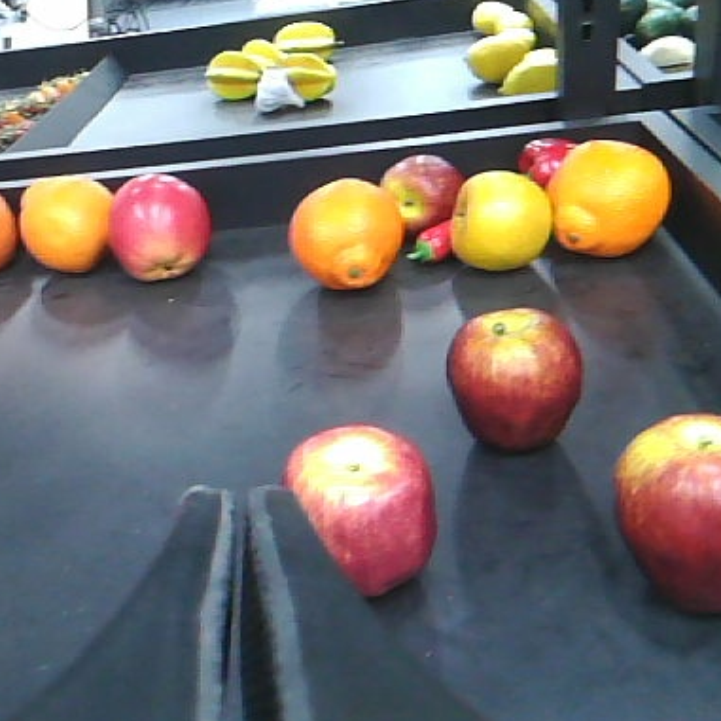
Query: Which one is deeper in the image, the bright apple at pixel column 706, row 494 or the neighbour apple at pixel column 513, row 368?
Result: I think the neighbour apple.
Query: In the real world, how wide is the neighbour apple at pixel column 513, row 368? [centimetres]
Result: The neighbour apple at pixel column 513, row 368: about 7.4 centimetres.
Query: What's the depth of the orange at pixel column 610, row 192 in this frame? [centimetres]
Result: Around 74.0 centimetres.
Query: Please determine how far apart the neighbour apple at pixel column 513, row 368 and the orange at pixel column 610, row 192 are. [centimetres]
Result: It's about 29.0 centimetres.
